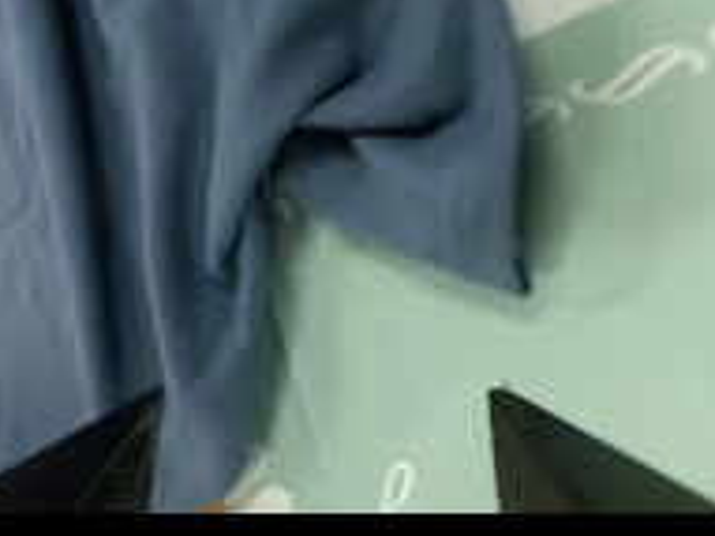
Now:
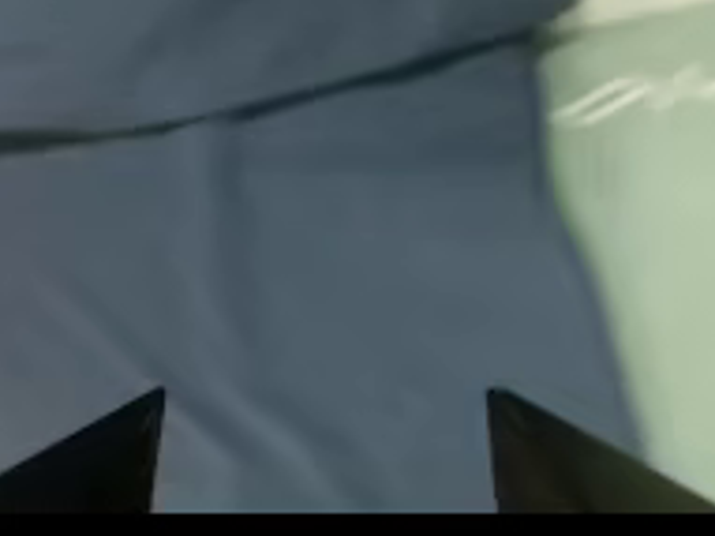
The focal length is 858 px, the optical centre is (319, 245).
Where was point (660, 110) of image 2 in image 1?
[700, 76]
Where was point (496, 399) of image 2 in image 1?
on the gripper
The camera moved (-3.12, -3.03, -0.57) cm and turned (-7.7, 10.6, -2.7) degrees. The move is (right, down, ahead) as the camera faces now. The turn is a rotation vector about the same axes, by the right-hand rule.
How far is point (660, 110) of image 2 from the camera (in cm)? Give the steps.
Same point in image 1: (700, 76)
Lens distortion: small
Without the rotation = (700, 76) rotated by (7.7, -10.6, 2.7) degrees = (541, -19)
Disparity in y = -19 − 110 = -129 px
Pixels from centre = -19 − 245 = -264 px
Depth = (focal length × move down − pixels from centre × move ahead) / disparity = (858 × (-3.03) − (-264) × (-0.57)) / (-129) = (-2599.74 − 150.48) / (-129) = -2750.22 / (-129) = 21.3 cm
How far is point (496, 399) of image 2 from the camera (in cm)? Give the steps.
Same point in image 1: it moves with the camera, so can't triangulate
Depth ≈ 19.0 cm
